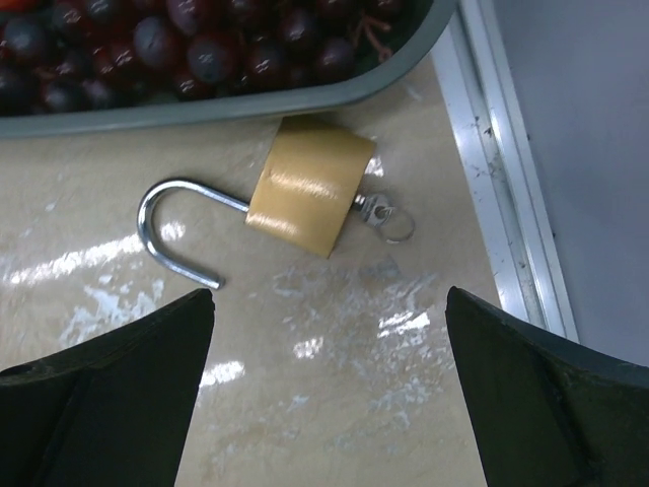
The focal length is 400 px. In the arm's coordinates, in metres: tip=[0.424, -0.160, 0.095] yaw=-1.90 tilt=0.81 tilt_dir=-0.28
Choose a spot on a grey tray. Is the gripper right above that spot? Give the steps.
Grey tray: at (418, 32)
Spot straight below the gripper: (337, 270)
Gap right in the image: about 0.033 m
Gap up in the image: about 0.100 m
Image right, in the arm's axes = (cos(yaw), sin(yaw)) = (cos(-1.90), sin(-1.90)) = (-0.323, -0.946)
Image up, in the arm's axes = (-sin(yaw), cos(yaw)) = (0.946, -0.323)
Move = gap right * image right + gap up * image up = 0.033 * (-0.323, -0.946) + 0.100 * (0.946, -0.323) = (0.084, -0.064) m
New position = tip + move = (0.424, -0.160) + (0.084, -0.064) = (0.508, -0.224) m
Distance to move = sqrt(0.084^2 + (-0.064)^2) = 0.106 m
Lined up (within 0.02 m)? 0.106 >= 0.02, so no
